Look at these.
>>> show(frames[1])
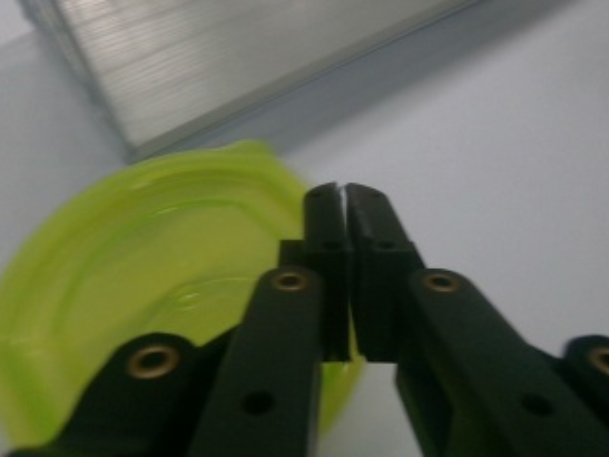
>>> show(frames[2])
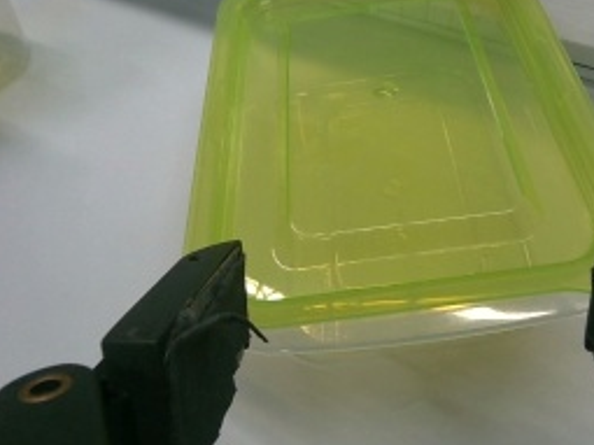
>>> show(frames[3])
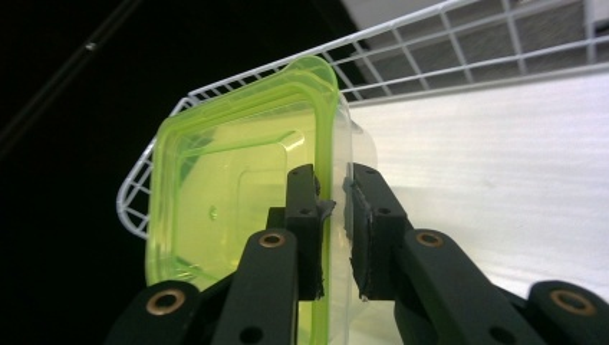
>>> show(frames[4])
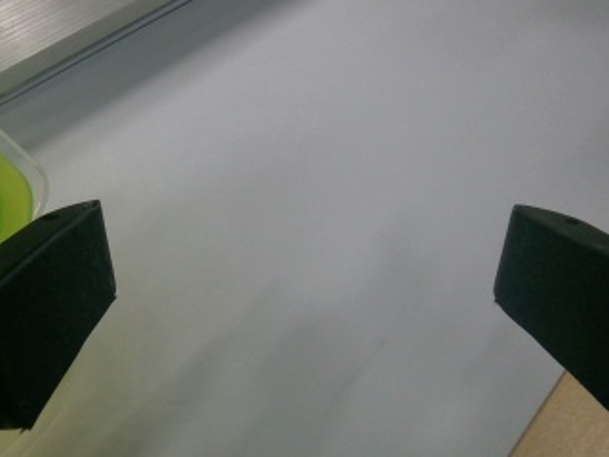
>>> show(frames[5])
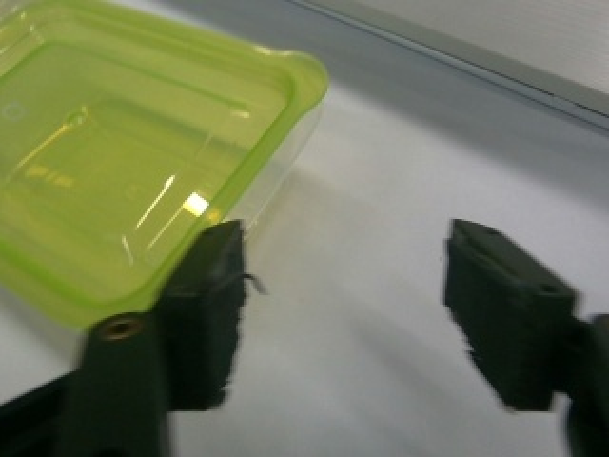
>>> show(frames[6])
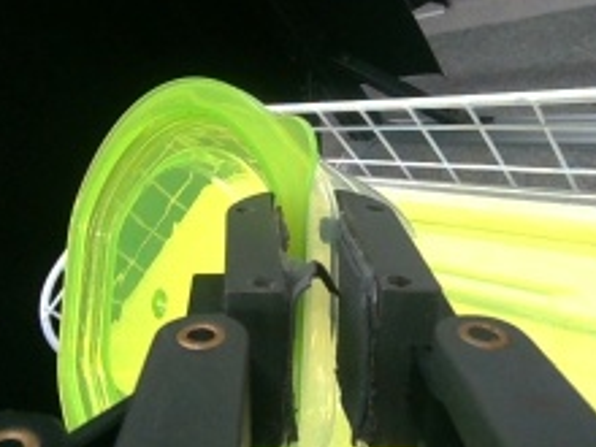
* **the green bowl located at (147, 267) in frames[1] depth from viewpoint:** 16.3 centimetres
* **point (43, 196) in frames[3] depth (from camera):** 94.4 centimetres
